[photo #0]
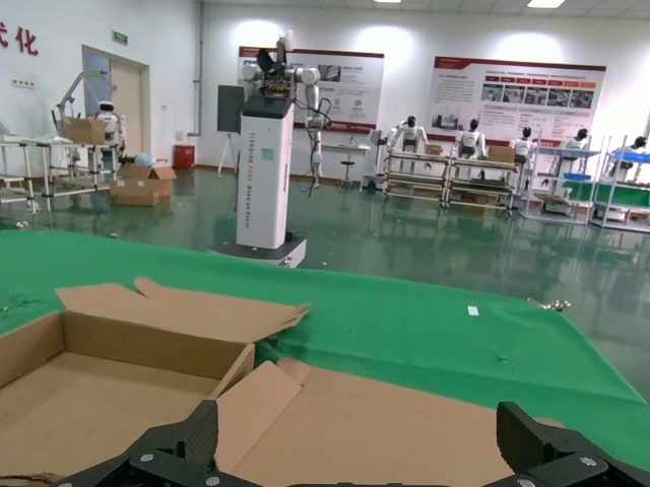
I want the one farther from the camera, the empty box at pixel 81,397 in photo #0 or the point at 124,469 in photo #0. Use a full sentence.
Comparing the point at 124,469 in photo #0 and the empty box at pixel 81,397 in photo #0, the more distant object is the empty box at pixel 81,397 in photo #0.

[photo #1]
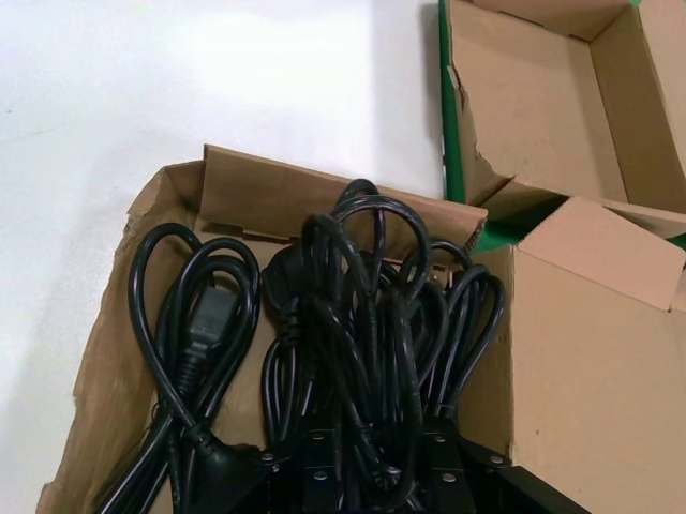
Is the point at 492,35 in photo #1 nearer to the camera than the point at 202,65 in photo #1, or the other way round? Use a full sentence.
Depth-wise, of the point at 202,65 in photo #1 and the point at 492,35 in photo #1, the nearer is the point at 202,65 in photo #1.

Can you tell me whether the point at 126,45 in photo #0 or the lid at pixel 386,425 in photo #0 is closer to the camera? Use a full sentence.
The point at 126,45 in photo #0 and the lid at pixel 386,425 in photo #0 differ in depth, and the closer of them is the lid at pixel 386,425 in photo #0.

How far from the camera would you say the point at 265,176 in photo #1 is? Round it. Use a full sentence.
The point at 265,176 in photo #1 sits 24 centimeters from the camera.

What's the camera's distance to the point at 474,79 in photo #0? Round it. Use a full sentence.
The camera sees the point at 474,79 in photo #0 at a depth of 613 centimeters.

